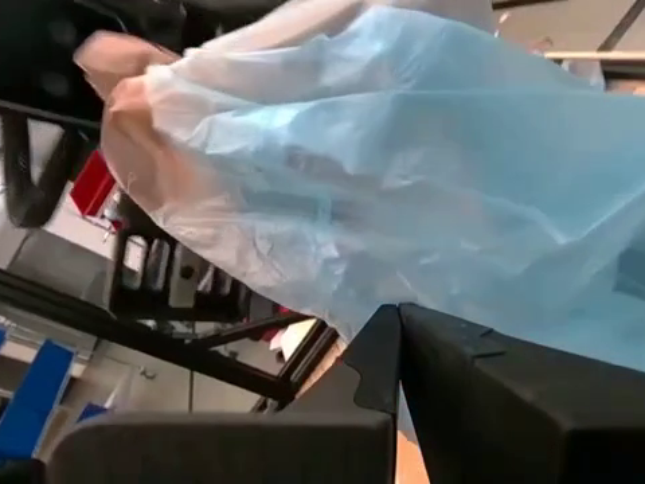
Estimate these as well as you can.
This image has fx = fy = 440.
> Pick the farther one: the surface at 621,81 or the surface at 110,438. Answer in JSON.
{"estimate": "surface at 621,81"}
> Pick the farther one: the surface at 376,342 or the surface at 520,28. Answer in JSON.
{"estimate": "surface at 520,28"}
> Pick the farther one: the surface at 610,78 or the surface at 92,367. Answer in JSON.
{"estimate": "surface at 92,367"}
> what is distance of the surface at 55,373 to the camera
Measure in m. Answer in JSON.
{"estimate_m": 3.816}
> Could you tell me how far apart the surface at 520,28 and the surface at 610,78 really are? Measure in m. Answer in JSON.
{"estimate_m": 2.051}
